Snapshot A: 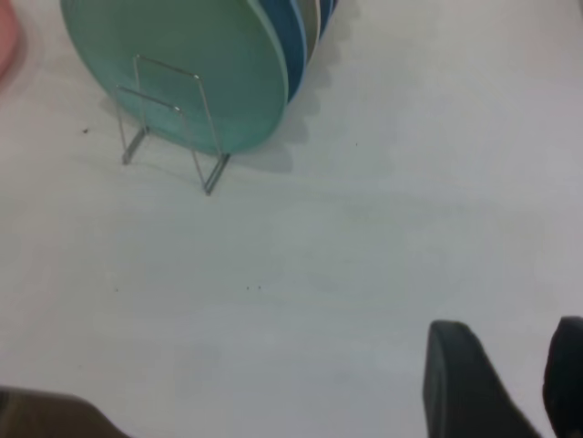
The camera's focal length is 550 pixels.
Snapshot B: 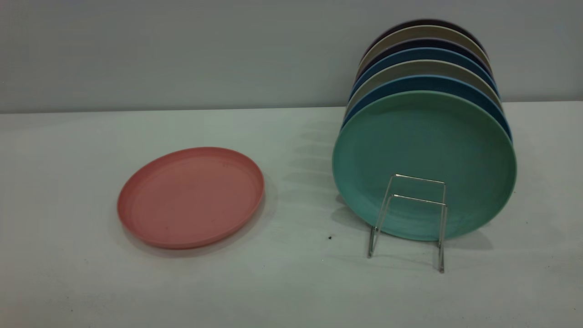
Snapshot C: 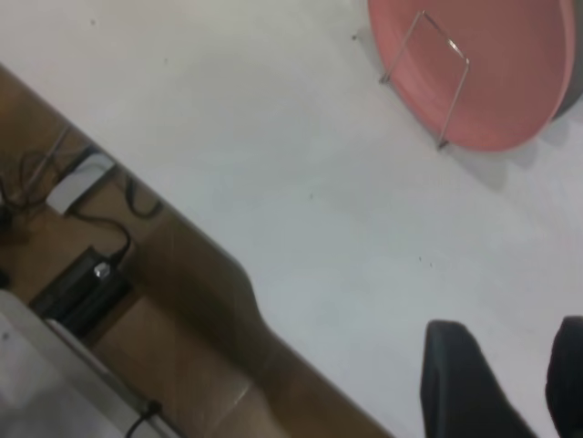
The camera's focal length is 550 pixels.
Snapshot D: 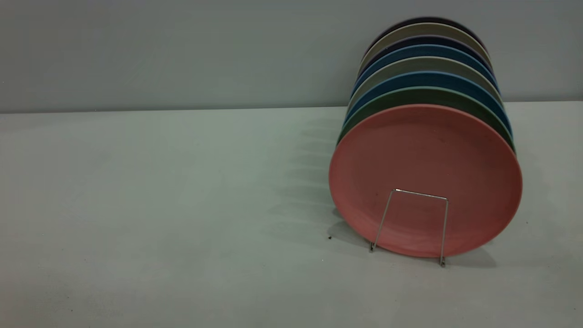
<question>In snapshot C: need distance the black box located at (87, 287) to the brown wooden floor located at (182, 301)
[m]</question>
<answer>I get 0.217 meters.</answer>
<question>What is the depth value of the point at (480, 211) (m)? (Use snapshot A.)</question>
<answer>It's 0.505 meters away.</answer>
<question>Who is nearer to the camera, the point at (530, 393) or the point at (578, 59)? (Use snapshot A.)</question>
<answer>The point at (530, 393), it seems.</answer>
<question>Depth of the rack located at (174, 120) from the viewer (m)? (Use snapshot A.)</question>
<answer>Somewhere near 0.524 meters.</answer>
